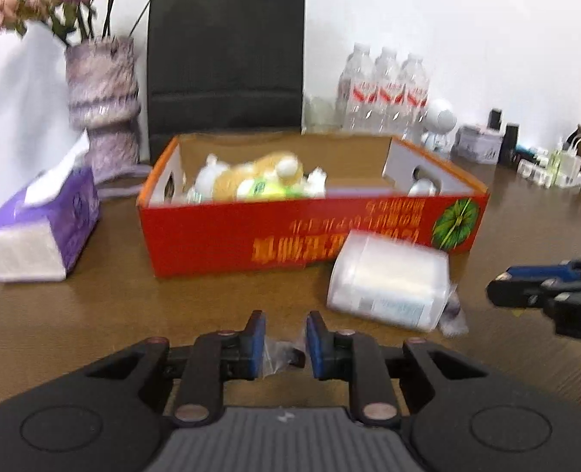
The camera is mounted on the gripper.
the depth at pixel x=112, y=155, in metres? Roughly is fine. 0.47m or so.
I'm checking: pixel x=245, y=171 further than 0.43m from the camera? no
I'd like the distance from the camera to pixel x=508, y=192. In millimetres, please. It's 502mm away.
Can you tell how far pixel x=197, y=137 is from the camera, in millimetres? It's roughly 415mm from the lens.
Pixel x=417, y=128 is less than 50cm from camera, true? no
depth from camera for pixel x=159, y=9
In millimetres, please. It's 376mm away.
